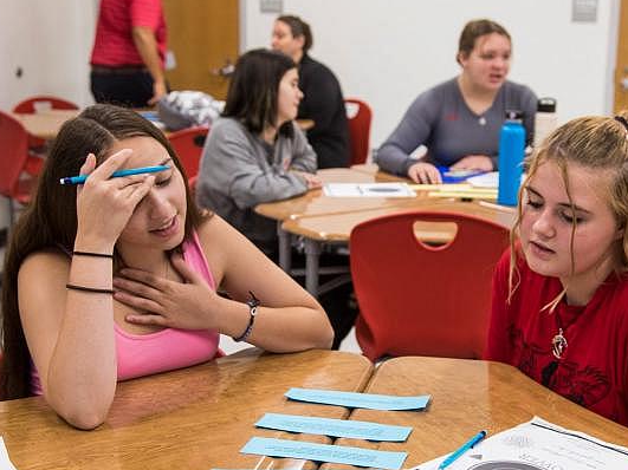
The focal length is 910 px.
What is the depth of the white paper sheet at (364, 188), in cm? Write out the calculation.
Opposite edges: (322, 190), (415, 190)
Physical span ≈ 33.0 cm
Apparent span = 415 - 322 = 93 px
Distance from the camera = focal length × physical span / apparent span = 910 × 33.0 / 93 = 322.9 cm
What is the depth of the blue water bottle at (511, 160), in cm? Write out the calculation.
Opposite edges: (514, 112), (508, 207)
Physical span ≈ 30.8 cm
Apparent span = √((514 - 508)² + (207 - 112)²) = 95 px
Distance from the camera = focal length × physical span / apparent span = 910 × 30.8 / 95 = 295.0 cm
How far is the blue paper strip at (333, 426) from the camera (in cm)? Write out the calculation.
Opposite edges: (257, 420), (409, 435)
Physical span ≈ 22.9 cm
Apparent span = √((409 - 257)² + (435 - 420)²) = 153 px
Distance from the camera = focal length × physical span / apparent span = 910 × 22.9 / 153 = 136.2 cm
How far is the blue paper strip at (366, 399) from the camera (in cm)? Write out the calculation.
Opposite edges: (283, 395), (430, 404)
Physical span ≈ 23.6 cm
Apparent span = √((430 - 283)² + (404 - 395)²) = 147 px
Distance from the camera = focal length × physical span / apparent span = 910 × 23.6 / 147 = 146.1 cm
